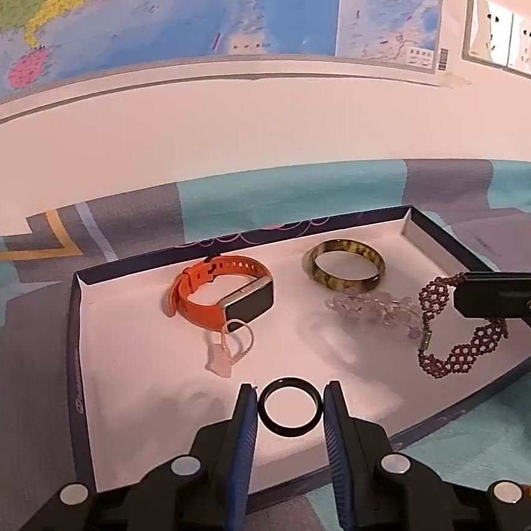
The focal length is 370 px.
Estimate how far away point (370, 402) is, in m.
0.207
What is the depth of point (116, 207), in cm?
29.7
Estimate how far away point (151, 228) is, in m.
0.319
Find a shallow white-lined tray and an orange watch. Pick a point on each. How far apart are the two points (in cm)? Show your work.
Shallow white-lined tray: at (148, 385), depth ≈ 20.5 cm
Orange watch: at (246, 303), depth ≈ 23.8 cm
Gap in the image plane ≈ 7.3 cm
Depth gap = 23.8 - 20.5 = 3.3 cm
Straight-line distance = sqrt(gap in the image plane^2 + depth gap^2) = sqrt(7.3^2 + 3.3^2) = 8.0 cm
